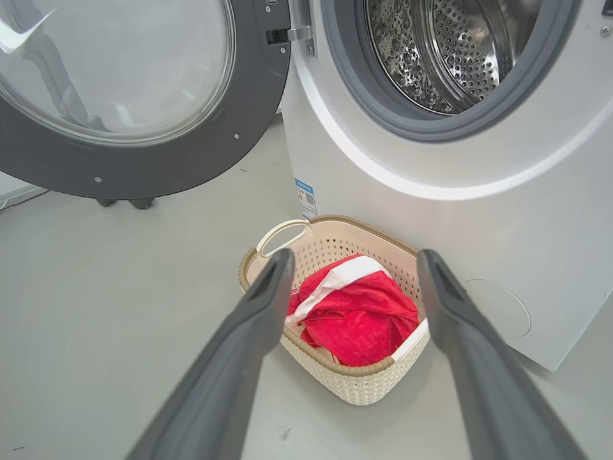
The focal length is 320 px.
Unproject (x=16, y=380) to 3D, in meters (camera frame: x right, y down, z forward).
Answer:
(-0.476, 0.246, 0.524)

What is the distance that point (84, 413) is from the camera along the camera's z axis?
463mm

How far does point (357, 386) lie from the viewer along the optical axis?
0.353 m

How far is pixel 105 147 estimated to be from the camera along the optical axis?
1.398ft

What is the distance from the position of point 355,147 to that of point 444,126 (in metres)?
0.153

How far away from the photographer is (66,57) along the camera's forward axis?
0.365 meters

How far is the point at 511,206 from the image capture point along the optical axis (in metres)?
0.338

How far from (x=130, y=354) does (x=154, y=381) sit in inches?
3.18

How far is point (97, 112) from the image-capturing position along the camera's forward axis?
1.321ft

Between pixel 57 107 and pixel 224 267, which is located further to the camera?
pixel 224 267

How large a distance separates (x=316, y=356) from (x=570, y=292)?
30.9 cm

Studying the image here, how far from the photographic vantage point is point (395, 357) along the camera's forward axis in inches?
12.83

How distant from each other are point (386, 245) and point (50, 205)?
113.0 cm

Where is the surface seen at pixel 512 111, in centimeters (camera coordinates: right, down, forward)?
(21.7, -12.7, 31.7)

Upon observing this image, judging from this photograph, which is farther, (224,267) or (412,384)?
(224,267)

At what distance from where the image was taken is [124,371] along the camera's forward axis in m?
0.516

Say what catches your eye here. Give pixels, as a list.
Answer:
- dimpled steel drum (445, 57)

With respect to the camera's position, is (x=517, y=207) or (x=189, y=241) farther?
(x=189, y=241)
